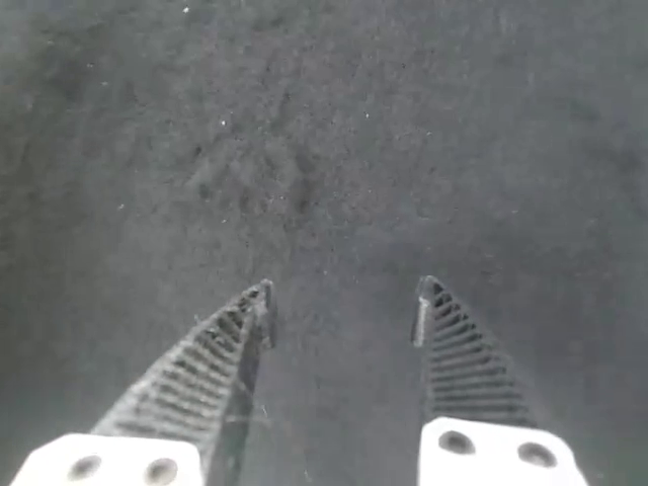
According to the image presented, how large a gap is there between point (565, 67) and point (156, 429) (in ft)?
0.66

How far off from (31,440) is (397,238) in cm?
17.3

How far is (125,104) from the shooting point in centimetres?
18.5

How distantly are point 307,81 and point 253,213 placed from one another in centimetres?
5.8

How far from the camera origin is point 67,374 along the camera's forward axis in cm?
18.9

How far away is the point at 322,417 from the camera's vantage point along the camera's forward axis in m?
0.20

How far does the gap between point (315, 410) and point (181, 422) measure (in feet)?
0.40

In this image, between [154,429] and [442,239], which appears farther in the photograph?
[442,239]

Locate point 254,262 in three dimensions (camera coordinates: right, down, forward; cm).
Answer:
(-2.7, 1.1, 19.1)

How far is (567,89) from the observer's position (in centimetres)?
19.4

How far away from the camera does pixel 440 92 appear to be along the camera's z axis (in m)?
0.19

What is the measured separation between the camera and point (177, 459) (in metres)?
0.07

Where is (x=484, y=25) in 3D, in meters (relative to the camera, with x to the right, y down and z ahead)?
(0.068, -0.087, 0.191)

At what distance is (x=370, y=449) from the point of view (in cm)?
19.7

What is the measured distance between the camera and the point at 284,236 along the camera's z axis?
0.19m

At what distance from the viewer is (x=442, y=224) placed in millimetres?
194

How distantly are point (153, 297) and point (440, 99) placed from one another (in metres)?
0.14

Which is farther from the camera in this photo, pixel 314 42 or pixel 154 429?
pixel 314 42

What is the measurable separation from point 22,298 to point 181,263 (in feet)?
0.21

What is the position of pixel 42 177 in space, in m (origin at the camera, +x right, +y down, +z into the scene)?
(-0.110, -0.023, 0.185)
